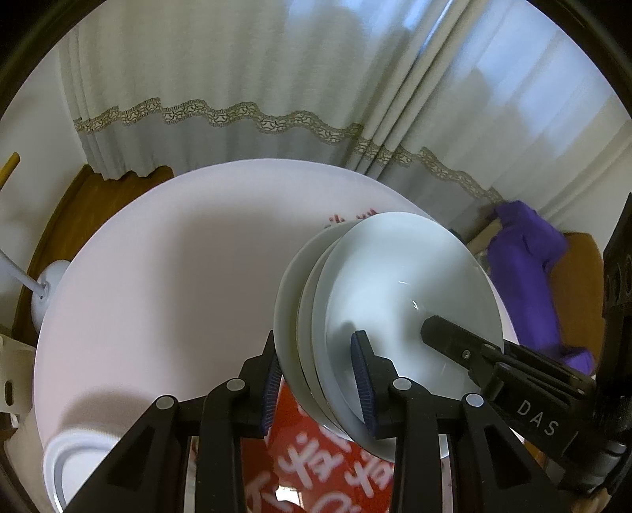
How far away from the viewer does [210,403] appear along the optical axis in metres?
0.064

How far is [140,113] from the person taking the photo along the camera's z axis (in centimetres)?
62.6

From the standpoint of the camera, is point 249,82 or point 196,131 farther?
point 196,131

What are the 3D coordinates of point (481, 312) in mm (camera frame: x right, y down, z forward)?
(114, 27, 138)

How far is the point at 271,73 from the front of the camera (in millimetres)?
561

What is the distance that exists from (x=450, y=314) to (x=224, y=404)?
151 millimetres

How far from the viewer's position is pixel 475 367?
11.3cm

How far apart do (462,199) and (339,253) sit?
118.2 centimetres

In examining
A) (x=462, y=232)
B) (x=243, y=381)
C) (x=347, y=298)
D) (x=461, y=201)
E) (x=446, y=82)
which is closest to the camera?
(x=243, y=381)

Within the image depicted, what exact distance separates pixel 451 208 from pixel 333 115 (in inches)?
29.92

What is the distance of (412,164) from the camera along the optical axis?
0.871m

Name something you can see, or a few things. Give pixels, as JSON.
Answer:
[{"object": "purple cloth", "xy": [529, 268]}, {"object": "round pink table", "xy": [166, 277]}]

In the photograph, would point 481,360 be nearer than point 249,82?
Yes

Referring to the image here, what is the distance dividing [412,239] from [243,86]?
0.798 metres

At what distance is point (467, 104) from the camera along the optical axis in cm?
56.2

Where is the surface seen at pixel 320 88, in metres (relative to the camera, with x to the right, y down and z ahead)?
(0.019, -0.578, 0.606)

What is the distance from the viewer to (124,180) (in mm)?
978

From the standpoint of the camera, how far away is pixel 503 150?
0.670 m
